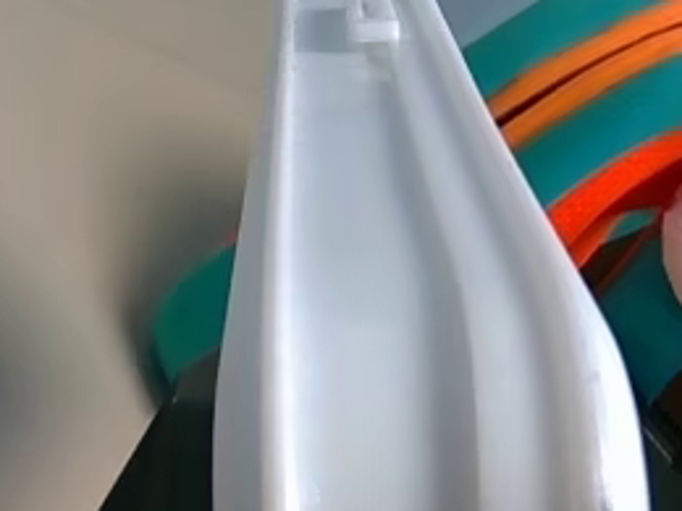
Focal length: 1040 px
Query: What's the depth of the spot at (554,77) in this frame? Use cm.
Result: 34.3 centimeters
Query: Camera-to-spot at (260,347) range? Use cm.
Result: 8.5 centimeters
Query: What distance separates the spot at (302,376) from the camera? Use cm.
Result: 8.5 centimeters
